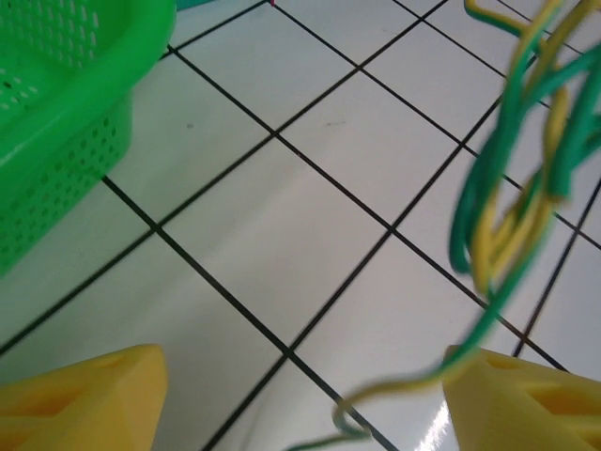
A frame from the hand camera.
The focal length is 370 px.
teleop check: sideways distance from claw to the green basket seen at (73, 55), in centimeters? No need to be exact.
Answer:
left 13 cm
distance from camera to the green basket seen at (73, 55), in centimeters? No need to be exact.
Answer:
21 cm
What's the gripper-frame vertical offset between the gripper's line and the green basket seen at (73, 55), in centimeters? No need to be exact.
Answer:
up 7 cm
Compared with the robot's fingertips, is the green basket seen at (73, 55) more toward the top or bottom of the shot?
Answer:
top
